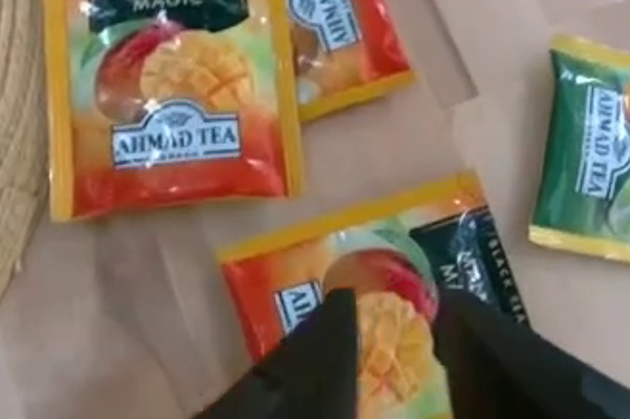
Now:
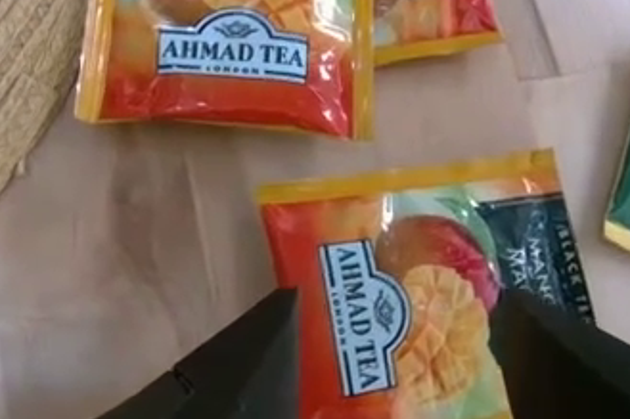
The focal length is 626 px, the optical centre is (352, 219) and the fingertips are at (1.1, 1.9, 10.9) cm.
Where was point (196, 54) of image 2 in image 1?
[144, 147]
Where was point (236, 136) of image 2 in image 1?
[193, 207]
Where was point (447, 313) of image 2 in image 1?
[393, 332]
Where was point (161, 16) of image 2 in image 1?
[111, 117]
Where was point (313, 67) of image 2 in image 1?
[245, 140]
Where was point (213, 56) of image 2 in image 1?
[159, 146]
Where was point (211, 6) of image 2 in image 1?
[151, 101]
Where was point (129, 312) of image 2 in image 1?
[127, 370]
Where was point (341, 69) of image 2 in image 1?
[271, 137]
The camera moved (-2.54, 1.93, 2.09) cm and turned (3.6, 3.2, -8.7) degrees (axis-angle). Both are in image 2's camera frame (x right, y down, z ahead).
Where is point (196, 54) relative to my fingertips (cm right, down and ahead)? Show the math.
In image 1: (144, 147)
Lens distortion: small
With the camera's turn undone = (144, 147) rotated by (-3.6, -3.2, 8.7) degrees = (117, 152)
Shift in y = 152 − 54 = 98 px
Pixels from centre = 152 − 219 = -67 px
Depth = (focal length × move down − pixels from centre × move ahead) / shift = (626 × 1.93 − (-67) × 2.09) / 98 = (1208.18 − (-140.03)) / 98 = 1348.21 / 98 = 13.8 cm
Right of the camera = (x − centre x) × depth / focal length = (196 − 352) × 13.8 / 626 = -3.4 cm
Down from the camera = (y − centre y) × depth / focal length = (54 − 219) × 13.8 / 626 = -3.6 cm
Offset = (right, down, depth) − fingertips = (-3.4, -3.6, 13.8) − (1.1, 1.9, 10.9) = (-4.5, -5.5, 2.9) cm
Would the fingertips close on that exact spot? no
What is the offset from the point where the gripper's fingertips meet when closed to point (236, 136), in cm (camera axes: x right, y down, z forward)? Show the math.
In image 1: (193, 207)
Lens distortion: small
With the camera's turn undone = (193, 207) rotated by (-3.6, -3.2, 8.7) degrees = (156, 219)
Shift in y = 219 − 136 = 83 px
Pixels from centre = 219 − 219 = 0 px
Depth = (focal length × move down − pixels from centre × move ahead) / shift = (626 × 1.93 − 0 × 2.09) / 83 = (1208.18 − 0) / 83 = 1208.18 / 83 = 14.6 cm
Right of the camera = (x − centre x) × depth / focal length = (236 − 352) × 14.6 / 626 = -2.7 cm
Down from the camera = (y − centre y) × depth / focal length = (136 − 219) × 14.6 / 626 = -1.9 cm
Offset = (right, down, depth) − fingertips = (-2.7, -1.9, 14.6) − (1.1, 1.9, 10.9) = (-3.8, -3.8, 3.7) cm
Would the fingertips close on that exact spot? no
